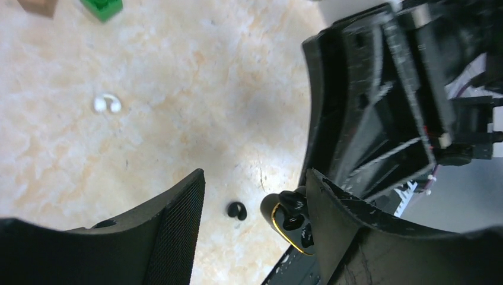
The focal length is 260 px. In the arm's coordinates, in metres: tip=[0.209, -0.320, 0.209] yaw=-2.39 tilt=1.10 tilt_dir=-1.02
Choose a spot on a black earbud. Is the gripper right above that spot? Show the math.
Black earbud: pixel (236, 210)
Going straight down, the gripper lands at: (199, 184)
Gap right in the picture: about 0.046 m
Gap up in the picture: about -0.032 m
Picture right, in the arm's axes = (cos(yaw), sin(yaw)) = (cos(-2.39), sin(-2.39)) = (-0.731, -0.683)
Picture up, in the arm's axes = (-sin(yaw), cos(yaw)) = (0.683, -0.731)
Move = gap right * picture right + gap up * picture up = 0.046 * (-0.731, -0.683) + (-0.032) * (0.683, -0.731) = (-0.055, -0.008) m
Target = tip + move = (0.209, -0.320) + (-0.055, -0.008) = (0.154, -0.328) m
Distance to move = sqrt((-0.055)^2 + (-0.008)^2) = 0.056 m
Lined up (within 0.02 m)? 0.056 >= 0.02, so no
